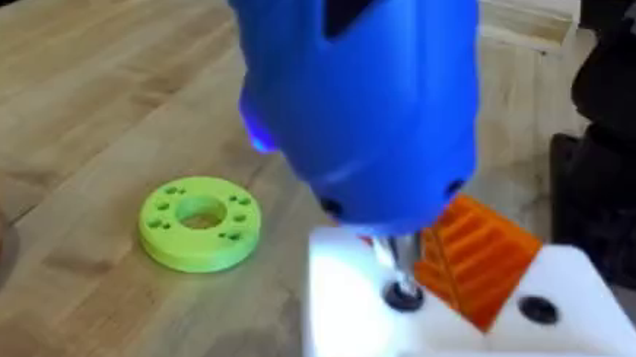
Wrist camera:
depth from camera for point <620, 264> 15.3in.
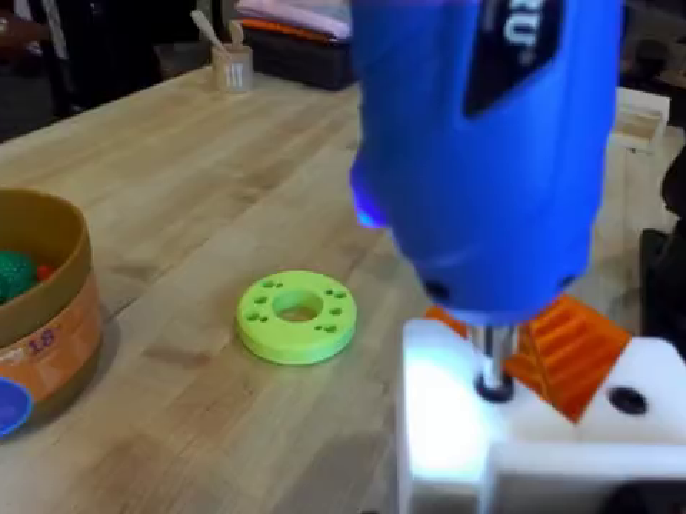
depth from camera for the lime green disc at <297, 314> 15.9in.
